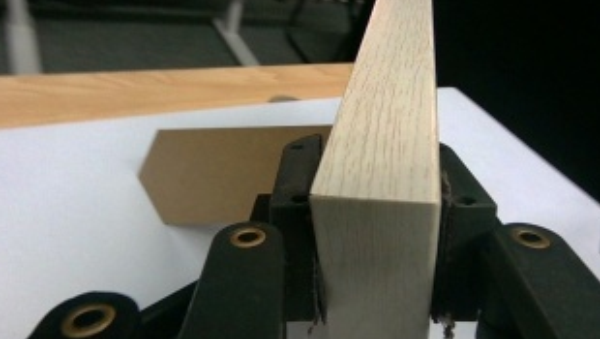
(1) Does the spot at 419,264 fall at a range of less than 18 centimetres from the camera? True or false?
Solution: True
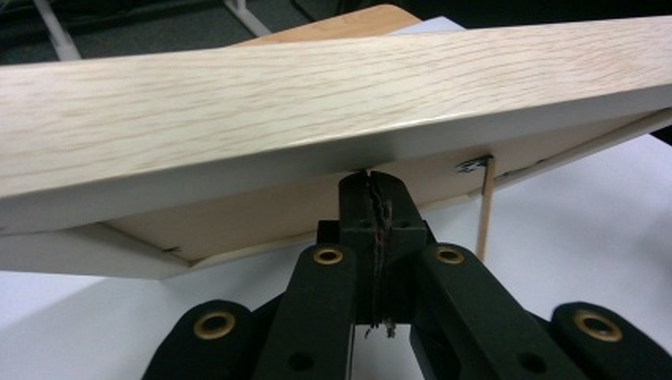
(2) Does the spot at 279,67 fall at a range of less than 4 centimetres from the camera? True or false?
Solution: False
